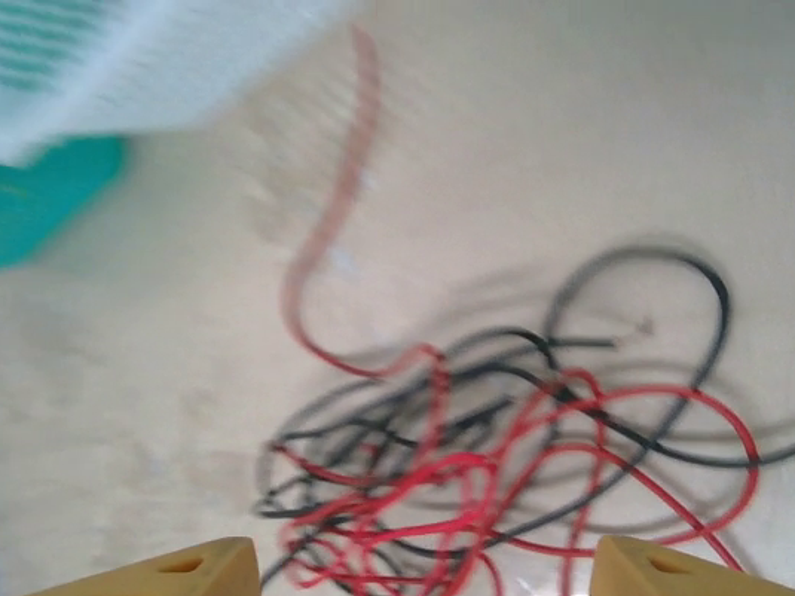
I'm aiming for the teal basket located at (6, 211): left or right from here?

left

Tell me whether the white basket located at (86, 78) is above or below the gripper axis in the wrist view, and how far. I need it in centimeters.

up by 6.7 cm

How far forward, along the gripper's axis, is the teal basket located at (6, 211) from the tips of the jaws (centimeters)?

29.7 cm

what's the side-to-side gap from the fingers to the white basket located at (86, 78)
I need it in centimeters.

left by 13.2 cm

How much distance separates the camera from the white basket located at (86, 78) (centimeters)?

22.5 cm

